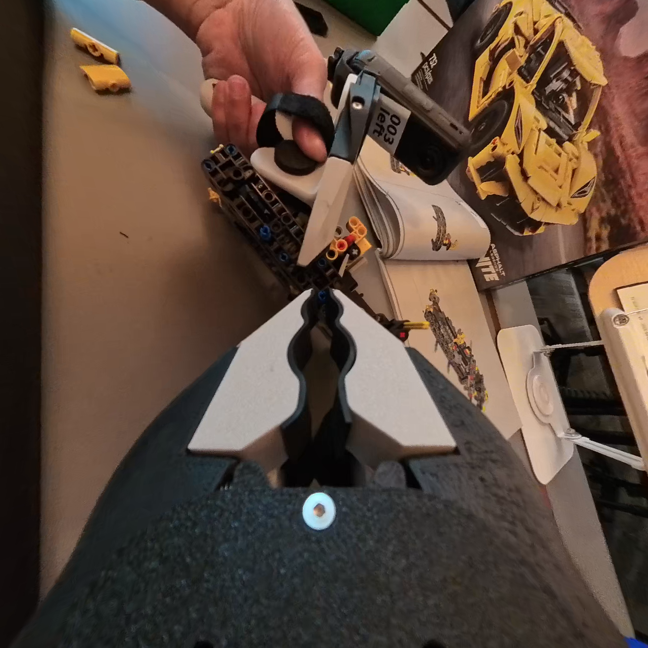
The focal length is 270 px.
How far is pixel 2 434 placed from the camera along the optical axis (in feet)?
0.39

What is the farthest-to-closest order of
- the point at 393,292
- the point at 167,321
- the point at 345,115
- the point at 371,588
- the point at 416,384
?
the point at 393,292 → the point at 167,321 → the point at 345,115 → the point at 416,384 → the point at 371,588

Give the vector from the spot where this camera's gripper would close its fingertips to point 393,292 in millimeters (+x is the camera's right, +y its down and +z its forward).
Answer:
(78, -20, 150)

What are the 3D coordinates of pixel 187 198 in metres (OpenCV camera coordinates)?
(-0.103, -0.094, 0.205)

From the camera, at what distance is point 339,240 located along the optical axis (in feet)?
0.54

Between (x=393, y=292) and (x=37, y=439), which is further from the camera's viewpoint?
(x=393, y=292)

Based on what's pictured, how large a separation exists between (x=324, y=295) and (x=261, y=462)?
0.10 metres

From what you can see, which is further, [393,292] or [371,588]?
[393,292]

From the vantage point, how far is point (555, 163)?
0.33m

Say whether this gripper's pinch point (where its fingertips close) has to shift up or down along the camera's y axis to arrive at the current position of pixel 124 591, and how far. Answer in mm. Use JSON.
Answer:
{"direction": "down", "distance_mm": 55}

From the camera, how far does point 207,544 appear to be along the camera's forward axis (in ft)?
0.15

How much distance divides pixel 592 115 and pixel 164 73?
0.43m

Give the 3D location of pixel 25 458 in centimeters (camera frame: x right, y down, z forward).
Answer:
(-13.7, 6.2, 12.4)

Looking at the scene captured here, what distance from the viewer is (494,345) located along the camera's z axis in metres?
0.41

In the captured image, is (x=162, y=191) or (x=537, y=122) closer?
(x=162, y=191)

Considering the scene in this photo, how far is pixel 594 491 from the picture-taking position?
1854 millimetres

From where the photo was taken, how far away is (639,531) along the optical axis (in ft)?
7.56

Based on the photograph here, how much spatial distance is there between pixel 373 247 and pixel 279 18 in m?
0.19

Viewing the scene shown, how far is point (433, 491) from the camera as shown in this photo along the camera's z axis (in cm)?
5.6

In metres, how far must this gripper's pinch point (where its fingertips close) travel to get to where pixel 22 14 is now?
0.24

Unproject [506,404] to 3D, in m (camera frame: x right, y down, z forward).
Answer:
(0.255, 0.113, 0.380)

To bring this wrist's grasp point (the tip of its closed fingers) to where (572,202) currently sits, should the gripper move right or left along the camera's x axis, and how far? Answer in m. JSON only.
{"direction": "right", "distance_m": 0.292}

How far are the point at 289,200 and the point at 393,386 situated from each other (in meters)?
0.13

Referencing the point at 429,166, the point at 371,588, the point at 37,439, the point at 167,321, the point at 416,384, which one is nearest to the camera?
the point at 371,588

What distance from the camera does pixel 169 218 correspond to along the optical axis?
19.4cm

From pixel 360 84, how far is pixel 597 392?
1866 mm
